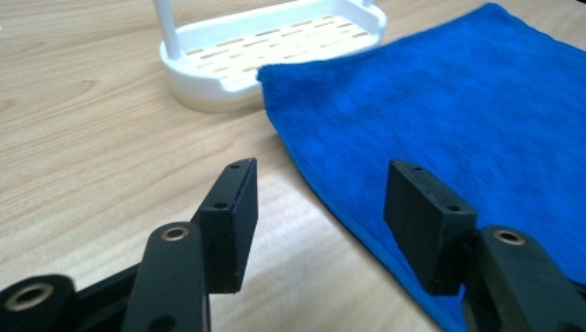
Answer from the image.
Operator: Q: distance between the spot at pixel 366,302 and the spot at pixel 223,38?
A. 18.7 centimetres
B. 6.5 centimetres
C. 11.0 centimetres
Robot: A.
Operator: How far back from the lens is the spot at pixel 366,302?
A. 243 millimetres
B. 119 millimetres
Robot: B.
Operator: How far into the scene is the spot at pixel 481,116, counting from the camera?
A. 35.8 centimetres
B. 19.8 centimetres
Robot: B.
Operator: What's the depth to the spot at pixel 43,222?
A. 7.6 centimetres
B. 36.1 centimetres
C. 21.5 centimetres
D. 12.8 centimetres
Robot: D.
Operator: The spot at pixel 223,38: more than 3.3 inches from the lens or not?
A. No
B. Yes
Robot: B.
